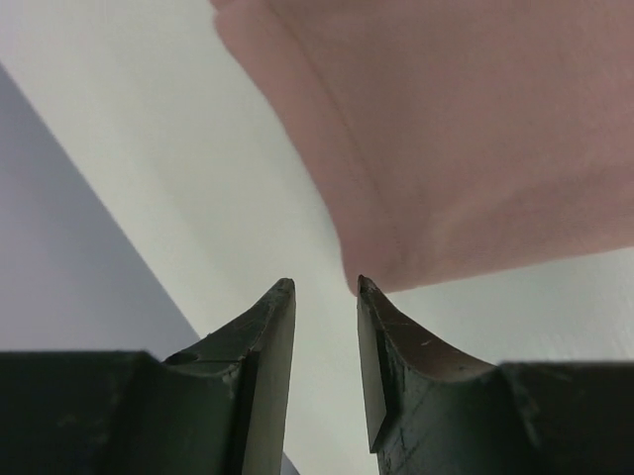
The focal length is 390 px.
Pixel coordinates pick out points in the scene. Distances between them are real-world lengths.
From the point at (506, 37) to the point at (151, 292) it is 30 centimeters.
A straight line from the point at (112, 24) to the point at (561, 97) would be 19 centimeters long.
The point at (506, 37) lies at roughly 11 centimeters from the camera.
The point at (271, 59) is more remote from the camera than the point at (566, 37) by 5 centimeters.
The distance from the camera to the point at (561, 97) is 11 centimeters.
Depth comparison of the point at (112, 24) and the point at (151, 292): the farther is the point at (151, 292).
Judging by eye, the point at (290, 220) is 19 centimeters from the camera.
